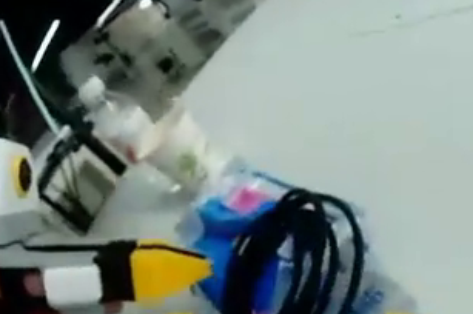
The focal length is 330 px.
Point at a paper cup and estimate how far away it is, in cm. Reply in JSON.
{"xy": [176, 148], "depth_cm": 32.1}
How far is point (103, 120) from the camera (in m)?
0.338
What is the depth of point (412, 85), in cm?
28.3
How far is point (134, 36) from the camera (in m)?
4.272
